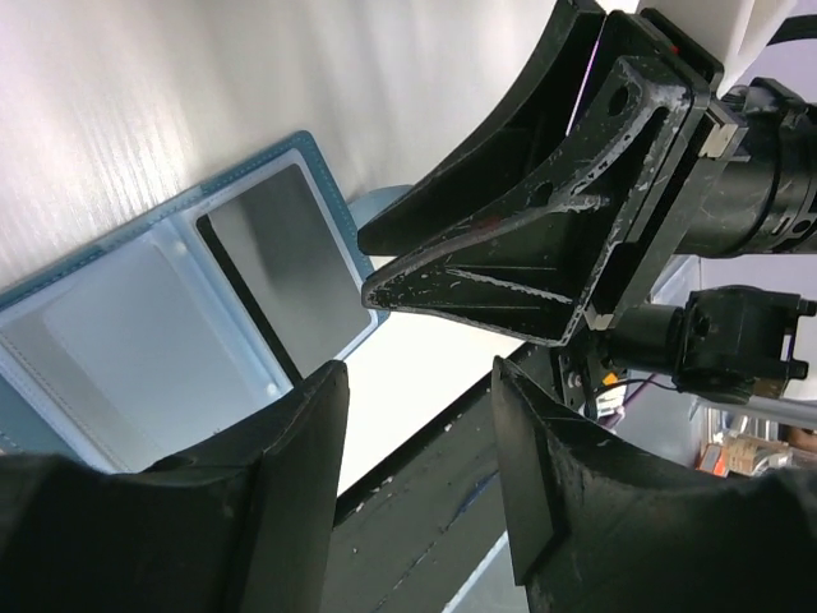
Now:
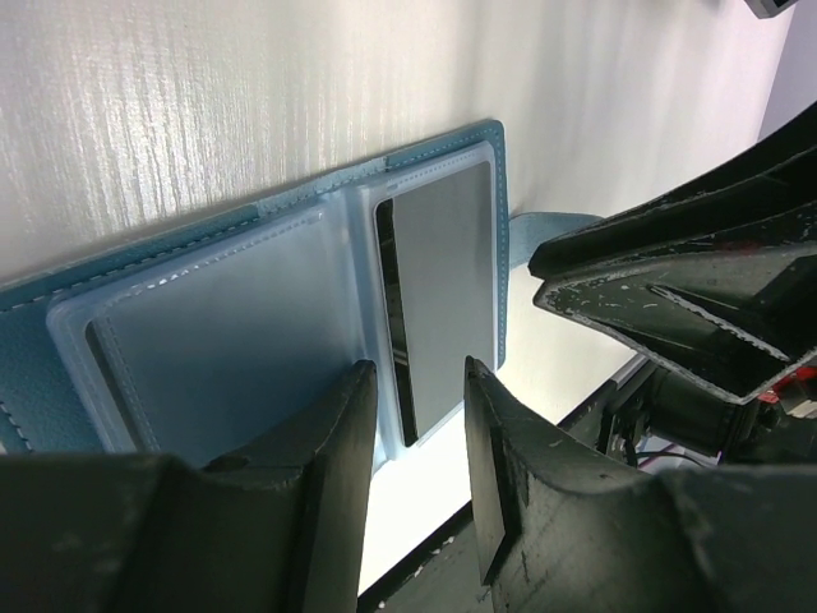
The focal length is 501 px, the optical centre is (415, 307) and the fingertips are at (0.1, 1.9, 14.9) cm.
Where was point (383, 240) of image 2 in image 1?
[212, 244]
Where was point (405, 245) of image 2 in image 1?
[234, 244]
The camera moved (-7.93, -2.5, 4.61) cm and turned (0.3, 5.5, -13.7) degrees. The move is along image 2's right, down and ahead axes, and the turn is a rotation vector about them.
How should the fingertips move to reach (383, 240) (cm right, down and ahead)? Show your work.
In image 1: (212, 244)
Lens distortion: small
Corrected for the turn = (212, 244) rotated by (-0.3, -5.5, 13.7) degrees = (176, 190)
Disparity in x = 176 − 383 = -207 px
Pixels from centre = 176 − 415 = -239 px
Depth = (focal length × move right − pixels from centre × move ahead) ÷ disparity = (501 × (-7.93) − (-239) × 4.61) ÷ (-207) = (-3972.93 − (-1101.79)) ÷ (-207) = -2871.14 ÷ (-207) = 13.9 cm
Right of the camera = (x − centre x) × depth ÷ focal length = (383 − 415) × 13.9 ÷ 501 = -0.9 cm
Down from the camera = (y − centre y) × depth ÷ focal length = (240 − 307) × 13.9 ÷ 501 = -1.9 cm
Offset = (right, down, depth) − fingertips = (-0.9, -1.9, 13.9) − (0.1, 1.9, 14.9) = (-1.0, -3.8, -1.0) cm
If I closed now, would that point be between the fingertips? no
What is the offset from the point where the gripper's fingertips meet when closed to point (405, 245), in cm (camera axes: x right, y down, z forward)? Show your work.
In image 1: (234, 244)
Lens distortion: small
Corrected for the turn = (234, 244) rotated by (-0.3, -5.5, 13.7) degrees = (199, 196)
Disparity in x = 199 − 405 = -206 px
Pixels from centre = 199 − 415 = -216 px
Depth = (focal length × move right − pixels from centre × move ahead) ÷ disparity = (501 × (-7.93) − (-216) × 4.61) ÷ (-206) = (-3972.93 − (-995.76)) ÷ (-206) = -2977.17 ÷ (-206) = 14.5 cm
Right of the camera = (x − centre x) × depth ÷ focal length = (405 − 415) × 14.5 ÷ 501 = -0.3 cm
Down from the camera = (y − centre y) × depth ÷ focal length = (245 − 307) × 14.5 ÷ 501 = -1.8 cm
Offset = (right, down, depth) − fingertips = (-0.3, -1.8, 14.5) − (0.1, 1.9, 14.9) = (-0.4, -3.7, -0.4) cm
If I closed now, would that point be between the fingertips? no
